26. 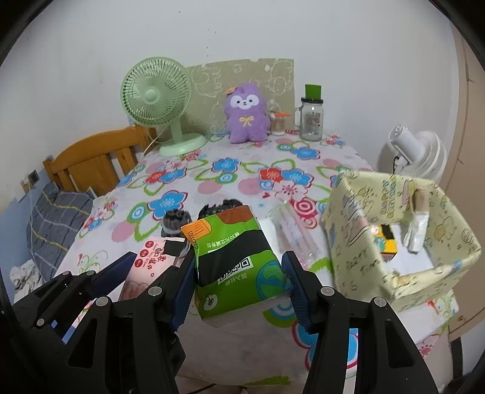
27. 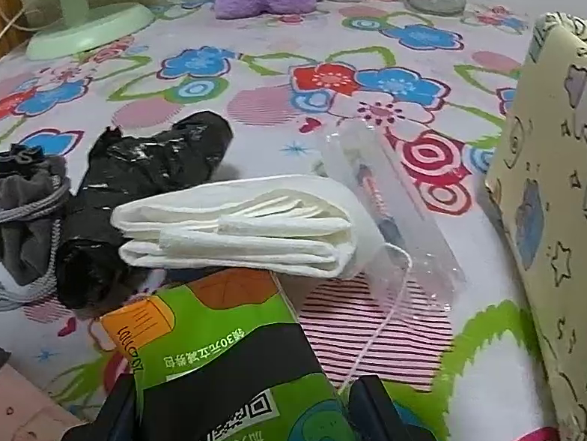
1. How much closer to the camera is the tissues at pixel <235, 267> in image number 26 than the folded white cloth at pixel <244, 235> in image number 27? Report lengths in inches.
1.1
